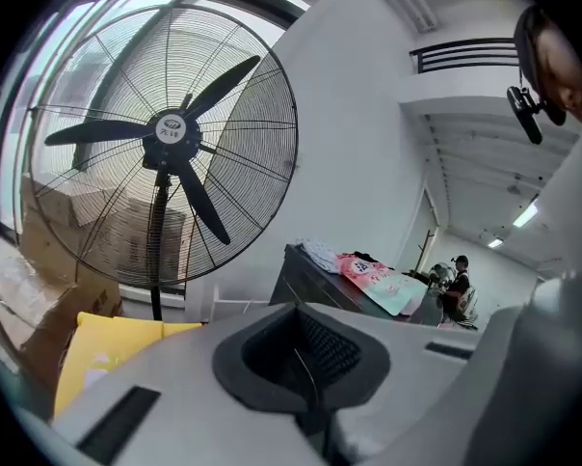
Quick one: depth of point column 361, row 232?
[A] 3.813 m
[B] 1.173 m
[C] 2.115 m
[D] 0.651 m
[B] 1.173 m
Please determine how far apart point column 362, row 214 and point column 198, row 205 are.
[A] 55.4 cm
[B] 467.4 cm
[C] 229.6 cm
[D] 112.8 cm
[D] 112.8 cm
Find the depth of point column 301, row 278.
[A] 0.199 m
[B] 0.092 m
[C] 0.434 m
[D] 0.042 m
[C] 0.434 m
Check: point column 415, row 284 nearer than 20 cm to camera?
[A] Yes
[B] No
[B] No
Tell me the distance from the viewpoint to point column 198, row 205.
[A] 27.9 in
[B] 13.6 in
[B] 13.6 in
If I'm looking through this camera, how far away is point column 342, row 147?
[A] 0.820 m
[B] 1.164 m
[A] 0.820 m
